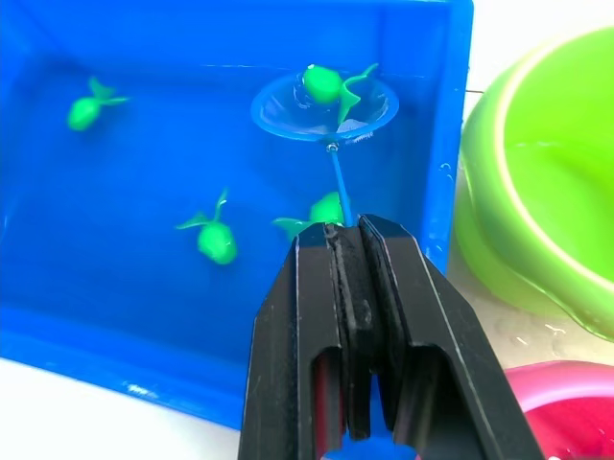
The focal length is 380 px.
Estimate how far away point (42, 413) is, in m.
0.197
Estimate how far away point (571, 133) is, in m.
0.188
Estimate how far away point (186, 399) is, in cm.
11.5
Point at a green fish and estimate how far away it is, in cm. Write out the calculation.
Pixel: (83, 114)
Opposite edges: (80, 131), (108, 88)
Size in the image = sqrt((108 - 80)^2 + (131 - 88)^2) = 51 px
Physical size ≈ 3.4 cm
Depth = focal length * physical size / size in the image = 380 * 3.4 / 51 = 25.3 cm
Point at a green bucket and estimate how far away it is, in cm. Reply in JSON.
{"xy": [553, 167], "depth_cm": 19.8}
